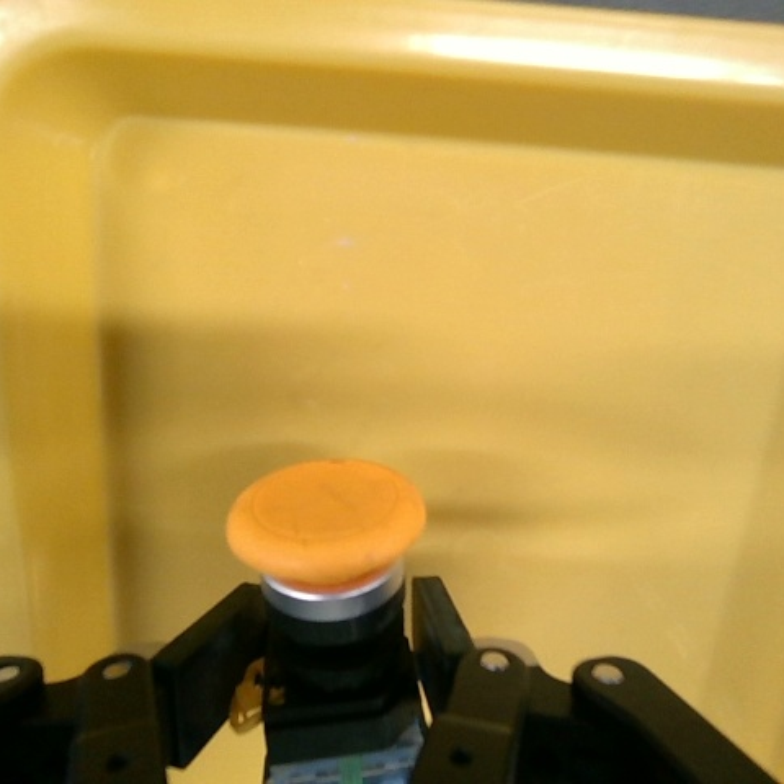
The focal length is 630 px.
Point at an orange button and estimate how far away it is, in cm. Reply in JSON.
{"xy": [327, 526], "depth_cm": 12.9}
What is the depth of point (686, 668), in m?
0.201
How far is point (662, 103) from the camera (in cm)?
13.6
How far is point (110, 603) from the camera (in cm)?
18.5
